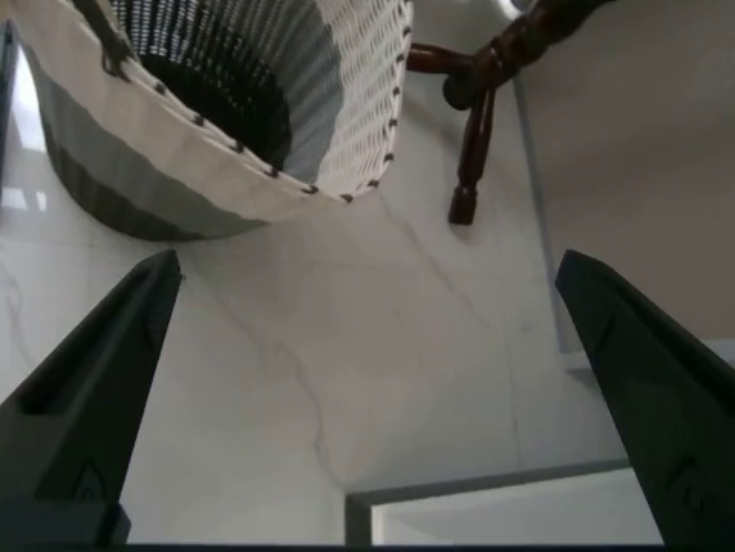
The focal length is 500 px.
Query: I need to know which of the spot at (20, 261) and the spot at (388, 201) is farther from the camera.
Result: spot at (388, 201)
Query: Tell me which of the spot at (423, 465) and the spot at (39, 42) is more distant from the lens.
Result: spot at (423, 465)
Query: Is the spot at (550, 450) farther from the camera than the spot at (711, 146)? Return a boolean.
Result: true
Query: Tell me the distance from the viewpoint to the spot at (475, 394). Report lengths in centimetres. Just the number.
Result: 105.2
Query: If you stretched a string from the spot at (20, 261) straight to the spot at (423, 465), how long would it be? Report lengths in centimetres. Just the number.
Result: 77.1
